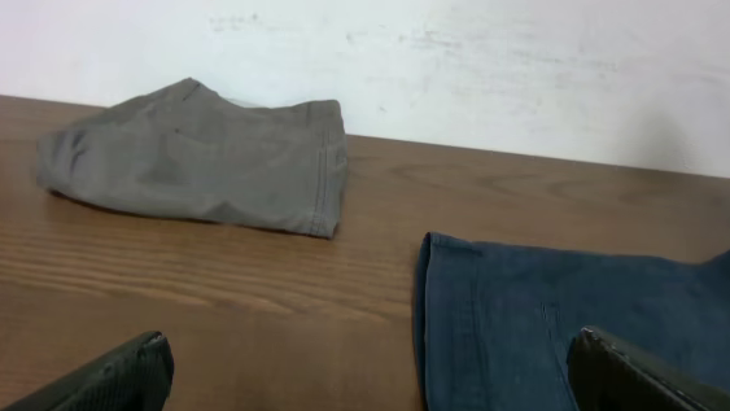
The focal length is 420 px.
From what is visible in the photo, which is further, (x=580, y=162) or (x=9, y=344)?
(x=580, y=162)

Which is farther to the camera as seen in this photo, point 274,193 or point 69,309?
point 274,193

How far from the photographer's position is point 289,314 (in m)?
0.315

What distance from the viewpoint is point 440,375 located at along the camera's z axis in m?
0.278

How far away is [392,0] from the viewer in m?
0.510

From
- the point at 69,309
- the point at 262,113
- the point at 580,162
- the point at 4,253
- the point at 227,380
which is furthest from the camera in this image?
the point at 580,162

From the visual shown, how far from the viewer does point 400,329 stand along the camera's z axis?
314 millimetres

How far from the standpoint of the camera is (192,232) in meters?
0.381

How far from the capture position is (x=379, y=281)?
355 mm

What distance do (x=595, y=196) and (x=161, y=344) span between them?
564 millimetres

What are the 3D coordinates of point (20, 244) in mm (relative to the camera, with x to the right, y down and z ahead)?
(-279, 32, 342)

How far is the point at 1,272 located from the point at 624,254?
1.767ft

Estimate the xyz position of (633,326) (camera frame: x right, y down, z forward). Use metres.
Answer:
(0.218, 0.098, 0.336)

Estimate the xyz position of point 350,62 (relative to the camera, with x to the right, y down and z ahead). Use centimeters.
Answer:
(-1.9, -18.7, 55.2)

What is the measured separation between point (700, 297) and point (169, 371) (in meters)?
0.446

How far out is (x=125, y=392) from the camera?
0.262ft

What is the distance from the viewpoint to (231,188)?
40.9cm

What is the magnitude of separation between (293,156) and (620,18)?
1.439ft

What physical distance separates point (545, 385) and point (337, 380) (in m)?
0.136

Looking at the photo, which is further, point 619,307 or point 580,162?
point 580,162

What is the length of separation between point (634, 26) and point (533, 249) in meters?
0.340

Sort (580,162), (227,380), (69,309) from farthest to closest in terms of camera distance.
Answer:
(580,162)
(69,309)
(227,380)

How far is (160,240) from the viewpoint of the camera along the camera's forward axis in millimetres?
367
